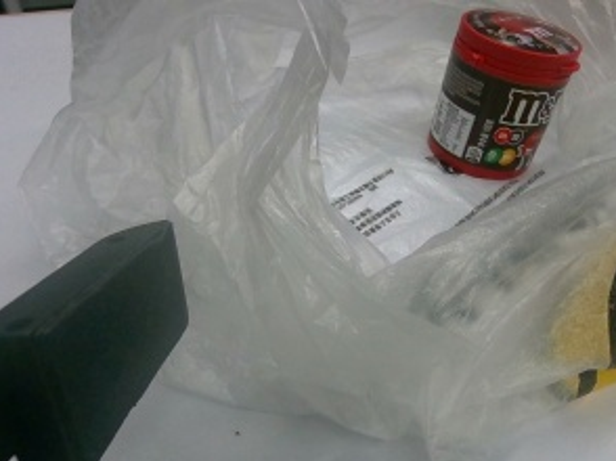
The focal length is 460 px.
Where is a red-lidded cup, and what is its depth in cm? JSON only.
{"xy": [512, 66], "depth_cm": 22.0}
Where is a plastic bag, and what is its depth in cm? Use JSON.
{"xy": [436, 344], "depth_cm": 12.8}
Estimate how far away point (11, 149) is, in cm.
22.0
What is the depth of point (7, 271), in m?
0.169
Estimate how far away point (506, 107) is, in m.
0.233
